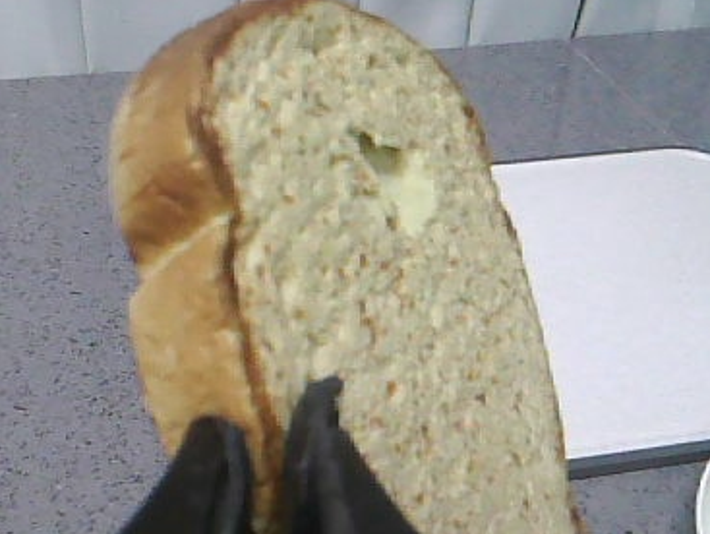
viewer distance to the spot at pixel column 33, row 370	17.7 inches
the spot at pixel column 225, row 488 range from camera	4.1 inches
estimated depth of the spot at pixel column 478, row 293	7.3 inches
